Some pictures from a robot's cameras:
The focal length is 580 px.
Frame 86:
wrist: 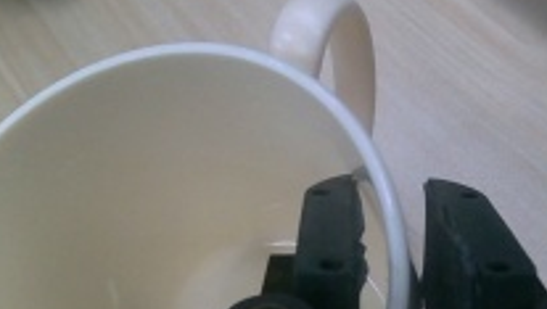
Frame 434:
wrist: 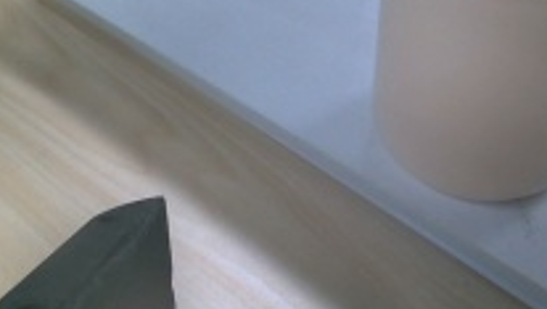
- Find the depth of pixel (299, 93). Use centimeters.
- Approx. 25.5 cm.
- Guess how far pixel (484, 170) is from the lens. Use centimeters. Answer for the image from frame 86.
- Approx. 17.0 cm.
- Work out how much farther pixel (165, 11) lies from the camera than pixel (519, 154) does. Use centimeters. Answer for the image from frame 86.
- Approx. 7.0 cm.
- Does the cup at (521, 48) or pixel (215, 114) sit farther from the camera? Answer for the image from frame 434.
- Pixel (215, 114).
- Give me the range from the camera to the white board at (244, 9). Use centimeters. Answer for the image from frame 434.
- Approx. 30.2 cm.
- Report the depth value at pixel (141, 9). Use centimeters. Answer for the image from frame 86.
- Approx. 24.4 cm.
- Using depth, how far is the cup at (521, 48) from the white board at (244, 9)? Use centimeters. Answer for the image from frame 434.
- Approx. 17.8 cm.
